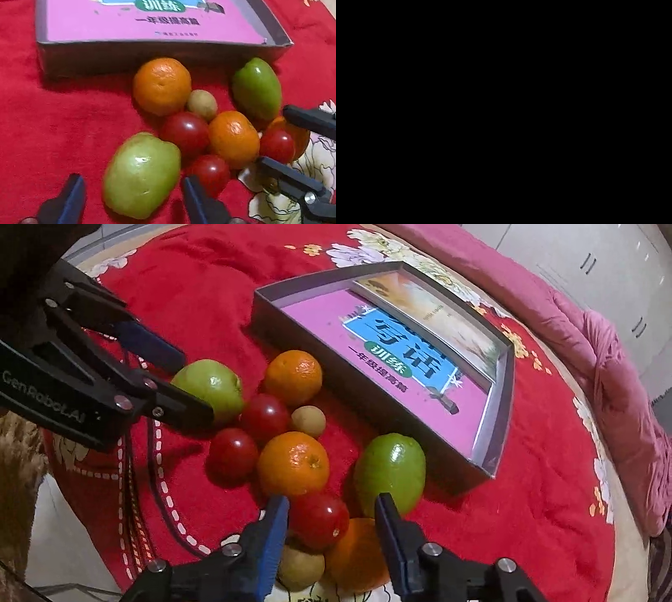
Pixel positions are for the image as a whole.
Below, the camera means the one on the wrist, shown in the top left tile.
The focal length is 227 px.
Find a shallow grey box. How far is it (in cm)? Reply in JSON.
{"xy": [104, 58], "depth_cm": 14.0}
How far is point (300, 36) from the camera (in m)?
0.26
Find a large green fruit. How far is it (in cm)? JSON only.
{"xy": [141, 180], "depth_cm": 11.0}
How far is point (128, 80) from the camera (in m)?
0.16
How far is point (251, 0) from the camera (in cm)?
21.6
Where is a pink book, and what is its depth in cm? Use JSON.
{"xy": [141, 13], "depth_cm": 18.6}
